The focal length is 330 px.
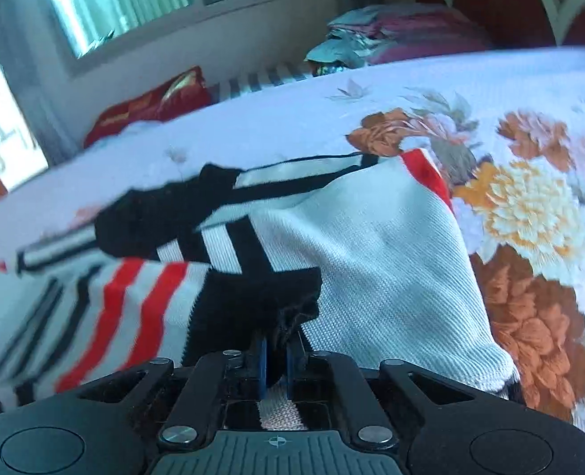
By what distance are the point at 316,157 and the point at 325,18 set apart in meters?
1.638

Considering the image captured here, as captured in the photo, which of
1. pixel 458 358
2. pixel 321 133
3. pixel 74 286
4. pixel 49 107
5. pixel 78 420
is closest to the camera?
pixel 78 420

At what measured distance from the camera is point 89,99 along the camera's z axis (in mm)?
1500

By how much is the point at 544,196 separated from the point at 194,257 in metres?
0.269

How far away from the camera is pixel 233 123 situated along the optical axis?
0.394 meters

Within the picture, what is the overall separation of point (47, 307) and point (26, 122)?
192.2cm

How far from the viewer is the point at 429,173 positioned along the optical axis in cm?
22.5

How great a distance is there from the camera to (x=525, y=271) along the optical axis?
166 millimetres

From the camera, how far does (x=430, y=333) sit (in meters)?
0.137

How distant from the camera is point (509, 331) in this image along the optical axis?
5.67 inches

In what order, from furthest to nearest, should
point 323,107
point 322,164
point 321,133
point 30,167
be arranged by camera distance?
1. point 30,167
2. point 323,107
3. point 321,133
4. point 322,164

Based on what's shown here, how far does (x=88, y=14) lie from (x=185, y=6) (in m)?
0.622

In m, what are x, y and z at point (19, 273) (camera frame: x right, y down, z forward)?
(-0.299, 0.033, 0.271)

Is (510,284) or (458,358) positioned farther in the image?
(510,284)

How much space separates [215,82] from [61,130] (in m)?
0.941

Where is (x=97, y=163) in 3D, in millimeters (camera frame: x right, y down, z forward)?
(-296, -119, 436)

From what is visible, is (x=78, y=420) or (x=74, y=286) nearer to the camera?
(x=78, y=420)

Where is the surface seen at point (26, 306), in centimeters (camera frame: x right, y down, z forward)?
(-24.3, 5.9, 22.6)

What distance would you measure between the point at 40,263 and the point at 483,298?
1.295 feet

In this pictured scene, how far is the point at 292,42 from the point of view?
1541 mm

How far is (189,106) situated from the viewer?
4.077 feet

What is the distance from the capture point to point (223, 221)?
0.831ft

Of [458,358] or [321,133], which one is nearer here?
[458,358]
